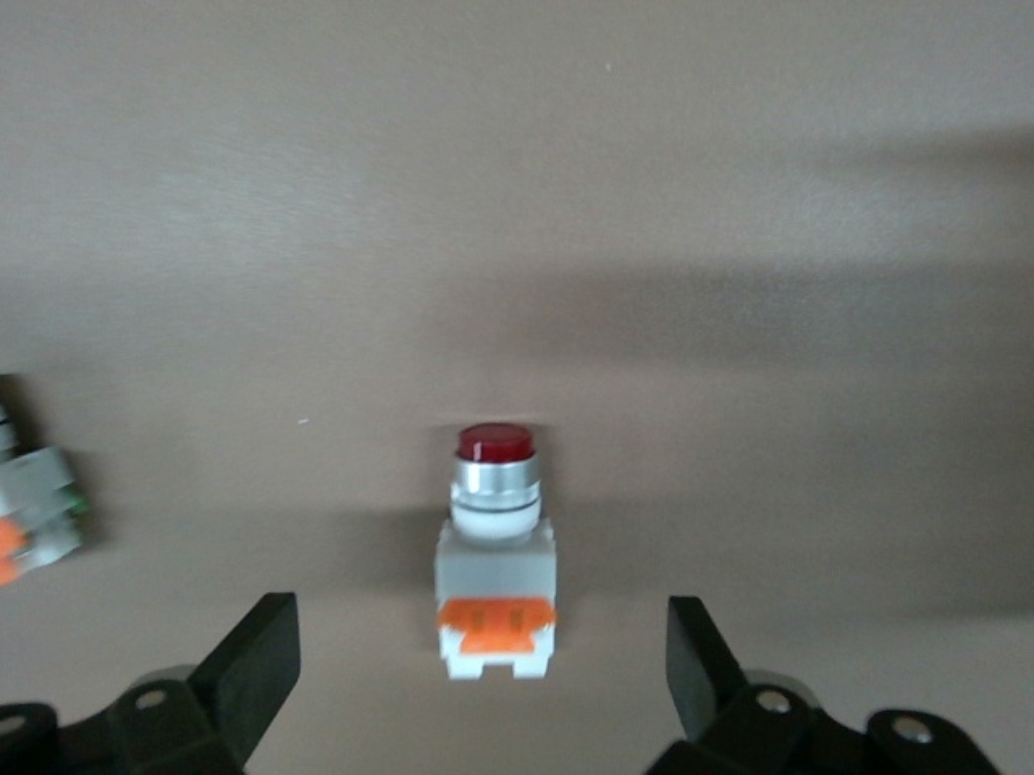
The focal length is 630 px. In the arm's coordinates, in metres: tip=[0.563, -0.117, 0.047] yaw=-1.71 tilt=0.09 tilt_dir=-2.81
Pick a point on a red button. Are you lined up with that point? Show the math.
Red button: pixel (498, 551)
Spot straight below the gripper: (484, 579)
Gap right in the image ≈ 0.004 m
Gap up in the image ≈ 0.008 m
Image right, in the arm's axes = (cos(yaw), sin(yaw)) = (cos(-1.71), sin(-1.71)) = (-0.139, -0.990)
Image up, in the arm's axes = (-sin(yaw), cos(yaw)) = (0.990, -0.139)
Move = gap right × image right + gap up × image up = 0.004 × (-0.139, -0.990) + 0.008 × (0.990, -0.139) = (0.007, -0.005) m
New position = tip + move = (0.563, -0.117) + (0.007, -0.005) = (0.570, -0.122) m
Length of the move = √(0.007² + (-0.005)²) = 0.009 m
Lined up (within 0.02 m)? 0.009 < 0.02, so yes
